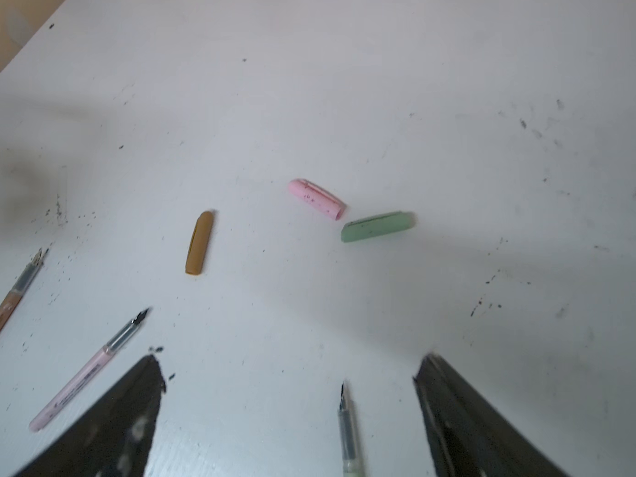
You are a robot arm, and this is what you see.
Q1. Want the brown pen cap at (206, 219) farther from the image centre? Push it from which side, right or left? Return JSON.
A1. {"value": "right"}

Q2. Which side edge, right or left, would the brown pen cap at (206, 219) leave the frame through if it took the shortest horizontal path out? Return JSON.
A2. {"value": "left"}

